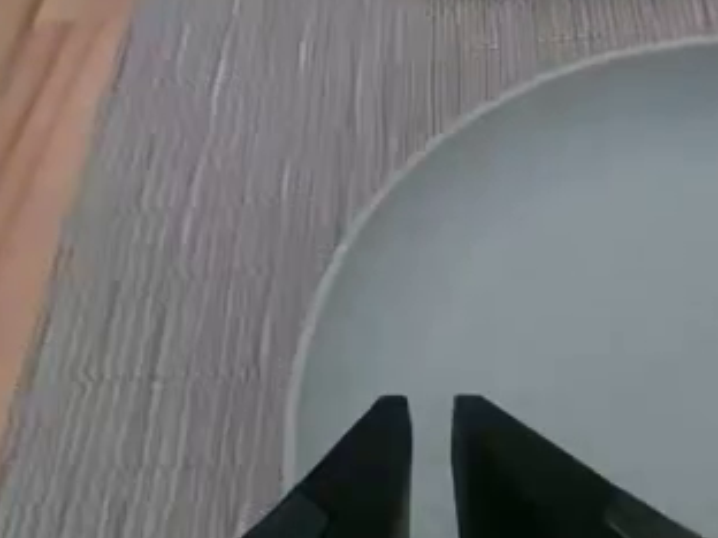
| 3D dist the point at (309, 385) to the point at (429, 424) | 3.3 cm |
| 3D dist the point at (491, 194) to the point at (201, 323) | 8.6 cm |
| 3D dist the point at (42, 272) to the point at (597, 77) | 17.0 cm |
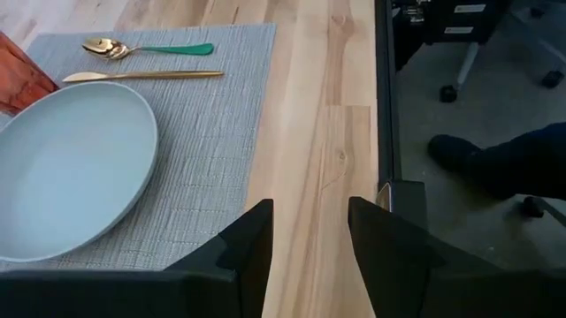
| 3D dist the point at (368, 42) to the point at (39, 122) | 38.8 cm |
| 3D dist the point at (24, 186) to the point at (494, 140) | 128.5 cm |
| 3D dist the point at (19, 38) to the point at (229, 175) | 42.6 cm |
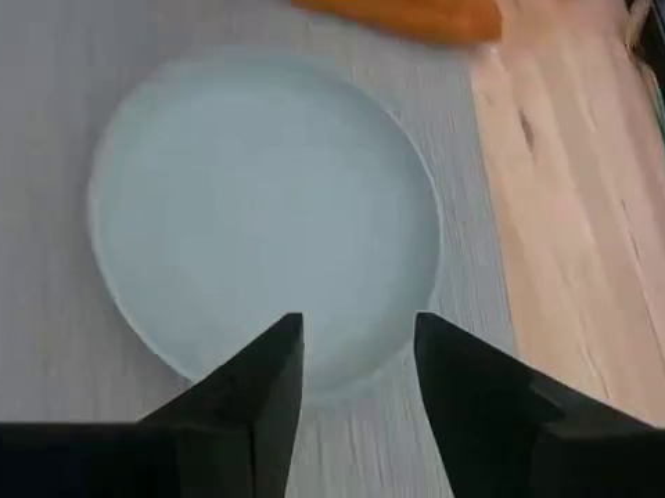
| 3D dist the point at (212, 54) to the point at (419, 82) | 15.5 cm |
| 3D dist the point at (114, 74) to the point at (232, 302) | 14.0 cm |
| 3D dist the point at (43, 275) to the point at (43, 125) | 7.7 cm |
